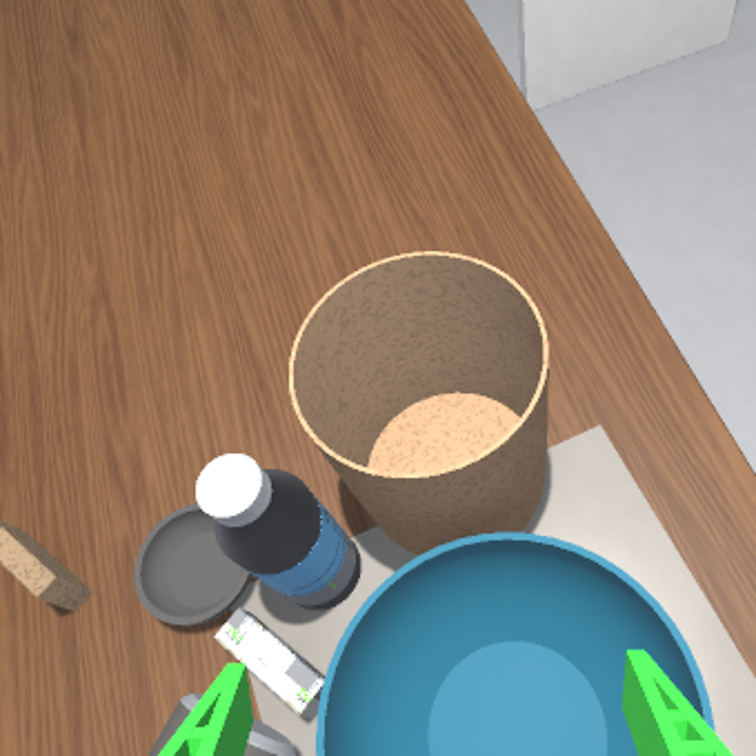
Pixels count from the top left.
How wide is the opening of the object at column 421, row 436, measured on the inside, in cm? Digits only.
12
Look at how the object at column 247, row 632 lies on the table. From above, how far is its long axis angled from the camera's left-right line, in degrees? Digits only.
40
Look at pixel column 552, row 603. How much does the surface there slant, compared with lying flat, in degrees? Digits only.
54
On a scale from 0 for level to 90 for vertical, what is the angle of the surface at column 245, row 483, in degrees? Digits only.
1
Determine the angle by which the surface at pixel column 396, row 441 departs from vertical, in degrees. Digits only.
90
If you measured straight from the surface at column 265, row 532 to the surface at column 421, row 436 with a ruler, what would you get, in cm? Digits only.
16
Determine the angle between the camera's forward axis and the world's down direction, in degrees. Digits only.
33
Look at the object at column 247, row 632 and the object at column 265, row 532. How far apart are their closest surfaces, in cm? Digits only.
2
